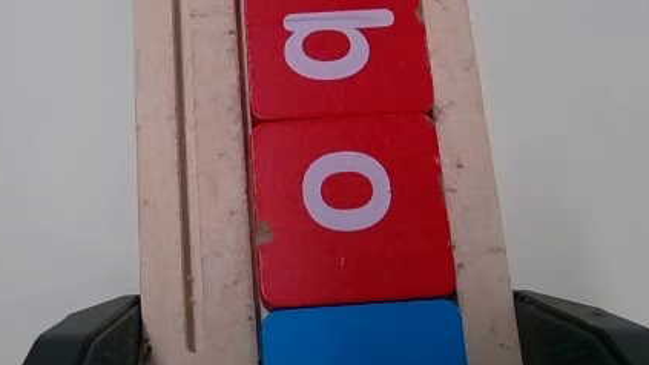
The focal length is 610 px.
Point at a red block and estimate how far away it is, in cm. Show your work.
Position in the image: (336, 34)
Edges: (247, 40), (424, 32)
Span in pixels = √((424 - 247)² + (40 - 32)²) = 177 px
Actual span ≈ 3.1 cm
Distance = focal length × actual span / span in pixels = 610 × 3.1 / 177 = 10.7 cm
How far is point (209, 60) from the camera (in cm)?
10.7
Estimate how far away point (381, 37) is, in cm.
10.3
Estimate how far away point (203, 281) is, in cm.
9.8
